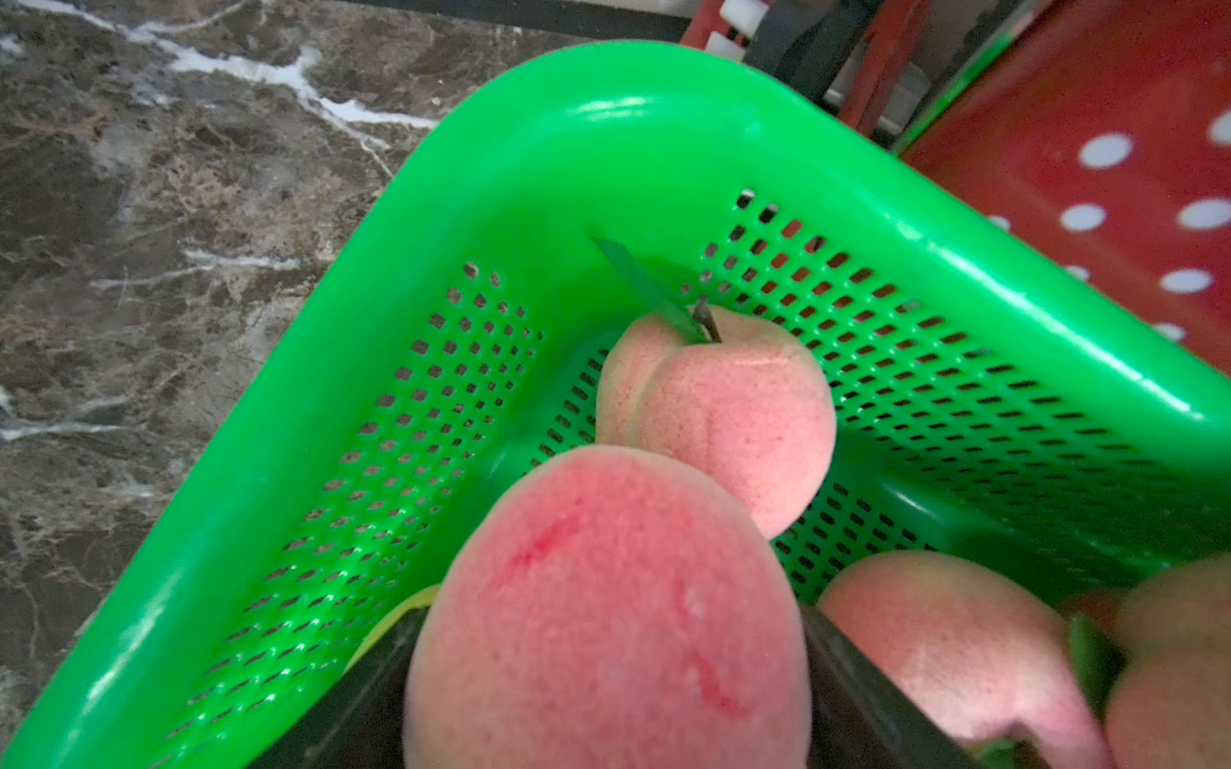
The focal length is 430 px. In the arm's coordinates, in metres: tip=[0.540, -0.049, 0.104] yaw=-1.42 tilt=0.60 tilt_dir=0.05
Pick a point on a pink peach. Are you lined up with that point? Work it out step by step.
Pink peach: pixel (601, 598)
Spot straight below the gripper: (611, 627)
Offset right in the picture ≈ -0.004 m
Offset up in the picture ≈ 0.016 m
Picture right, in the arm's axes = (cos(yaw), sin(yaw)) = (cos(-1.42), sin(-1.42)) = (0.150, -0.989)
Picture up, in the arm's axes = (-sin(yaw), cos(yaw)) = (0.989, 0.150)
Move = offset right × picture right + offset up × picture up = -0.004 × (0.150, -0.989) + 0.016 × (0.989, 0.150) = (0.015, 0.006) m
Goal = tip + move = (0.540, -0.049) + (0.015, 0.006) = (0.555, -0.043) m
Length of the move = √(0.015² + 0.006²) = 0.016 m
Lined up (within 0.02 m)? 0.016 < 0.02, so yes
